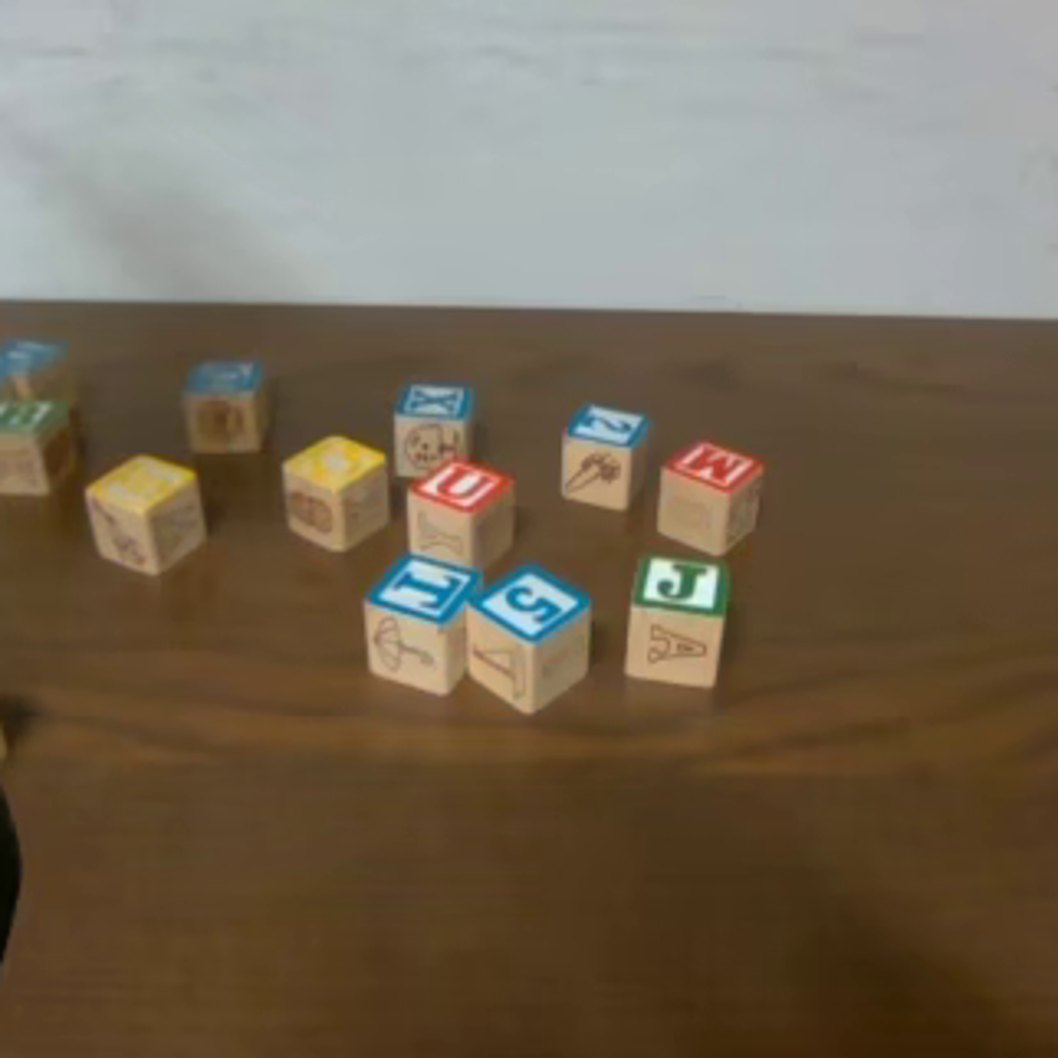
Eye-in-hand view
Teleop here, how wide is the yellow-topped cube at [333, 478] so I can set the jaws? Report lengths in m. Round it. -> About 0.04 m across.
